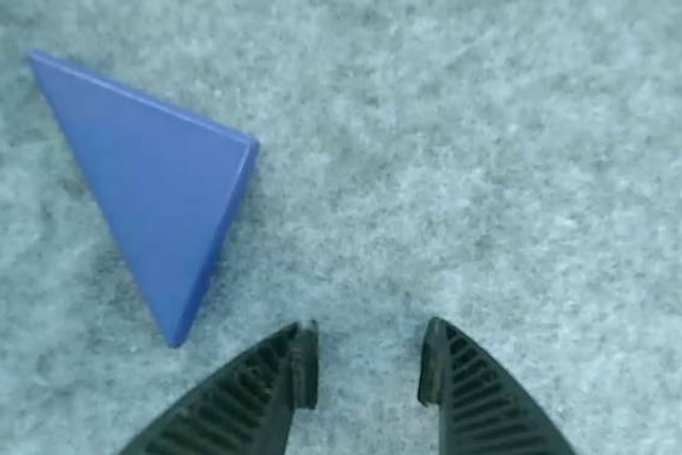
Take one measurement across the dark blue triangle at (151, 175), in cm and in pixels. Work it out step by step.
Physical size: about 3.0 cm
Edge pixels: (97, 202), (238, 133)
Apparent size = sqrt((238 - 97)^2 + (202 - 133)^2) = 157 px
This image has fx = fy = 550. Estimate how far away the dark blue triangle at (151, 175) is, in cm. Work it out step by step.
Distance from the camera = focal length * physical size / apparent size = 550 * 3.0 / 157 = 10.5 cm
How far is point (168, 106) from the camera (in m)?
0.106
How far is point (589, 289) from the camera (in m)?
0.118
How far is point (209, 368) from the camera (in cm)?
12.0
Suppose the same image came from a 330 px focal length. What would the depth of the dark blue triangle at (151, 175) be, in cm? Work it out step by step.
Distance from the camera = focal length * physical size / apparent size = 330 * 3.0 / 157 = 6.3 cm
